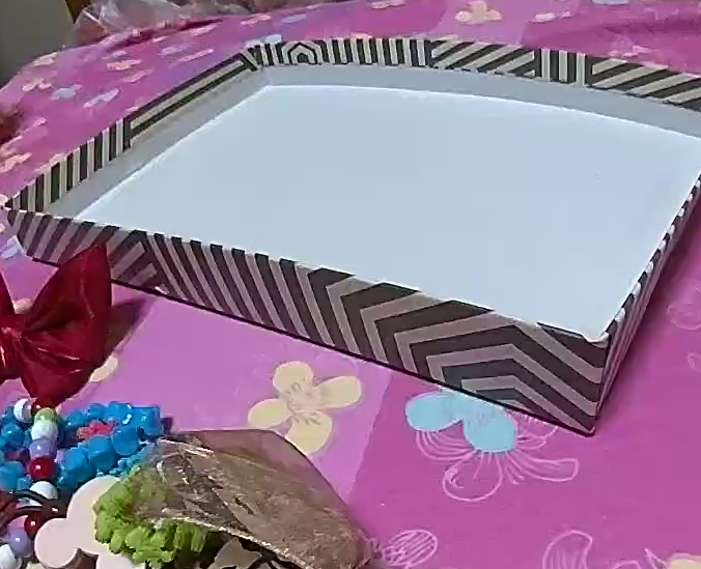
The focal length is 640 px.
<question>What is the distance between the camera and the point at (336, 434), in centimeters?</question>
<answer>~19.3 cm</answer>
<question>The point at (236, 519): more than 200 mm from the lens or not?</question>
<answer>No</answer>
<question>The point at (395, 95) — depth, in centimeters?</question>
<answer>~40.5 cm</answer>
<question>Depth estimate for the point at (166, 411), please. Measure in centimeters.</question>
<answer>~21.9 cm</answer>
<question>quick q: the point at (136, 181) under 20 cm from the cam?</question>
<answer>No</answer>
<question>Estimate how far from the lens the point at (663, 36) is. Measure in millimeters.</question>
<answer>~461 mm</answer>
